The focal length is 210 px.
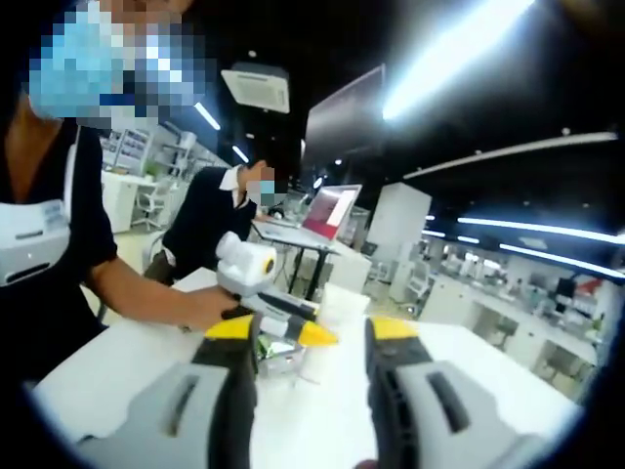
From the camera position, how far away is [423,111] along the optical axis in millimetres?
2042

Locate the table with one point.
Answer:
[323, 430]

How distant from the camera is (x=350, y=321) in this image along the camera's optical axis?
0.832 ft

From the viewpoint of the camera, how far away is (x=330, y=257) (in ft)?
6.95

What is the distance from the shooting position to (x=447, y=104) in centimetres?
165.6

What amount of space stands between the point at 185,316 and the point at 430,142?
354.2 centimetres

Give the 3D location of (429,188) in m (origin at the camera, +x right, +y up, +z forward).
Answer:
(2.981, 1.106, 4.525)

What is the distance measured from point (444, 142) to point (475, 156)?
54.2 cm

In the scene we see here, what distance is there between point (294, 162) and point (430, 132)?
12.502 feet

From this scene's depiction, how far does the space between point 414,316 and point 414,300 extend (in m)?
0.32

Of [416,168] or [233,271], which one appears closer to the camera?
[233,271]

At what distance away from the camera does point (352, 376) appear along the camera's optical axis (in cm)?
32.0

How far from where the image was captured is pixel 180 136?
187.20 inches

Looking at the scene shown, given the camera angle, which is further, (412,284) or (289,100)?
(412,284)

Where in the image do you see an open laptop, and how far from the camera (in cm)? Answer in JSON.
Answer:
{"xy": [329, 212], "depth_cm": 83.7}

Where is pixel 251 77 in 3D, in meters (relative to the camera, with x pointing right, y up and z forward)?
(-0.782, 1.993, 2.019)

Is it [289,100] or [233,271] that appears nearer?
[233,271]

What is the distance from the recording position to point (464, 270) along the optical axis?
14.207 ft

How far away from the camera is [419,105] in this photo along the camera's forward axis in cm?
195.0
